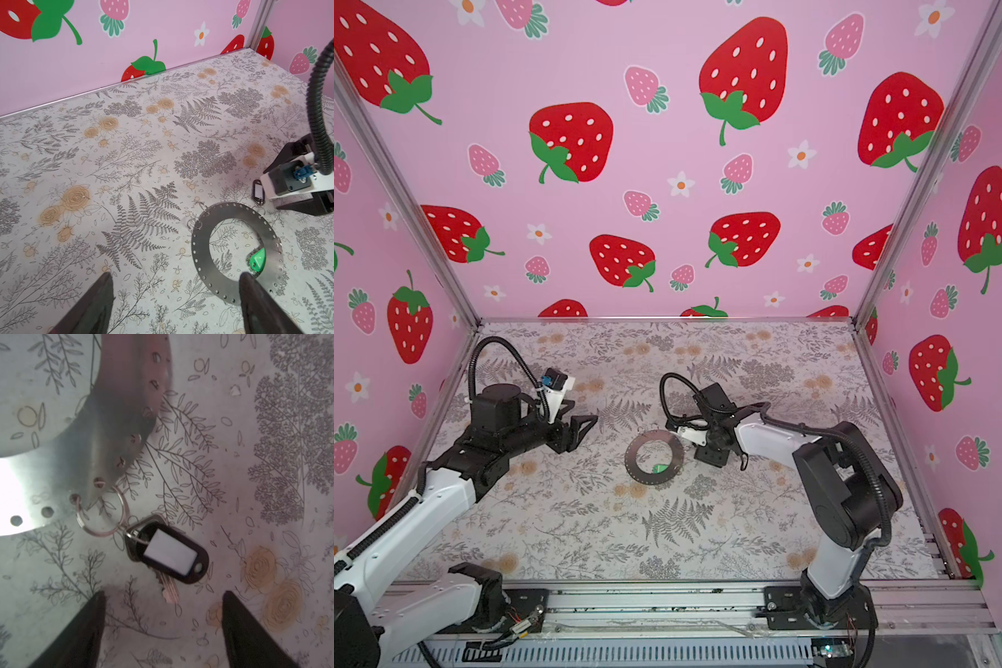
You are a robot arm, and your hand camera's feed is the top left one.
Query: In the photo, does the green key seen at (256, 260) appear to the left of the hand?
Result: nope
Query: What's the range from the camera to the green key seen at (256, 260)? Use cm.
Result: 27.9
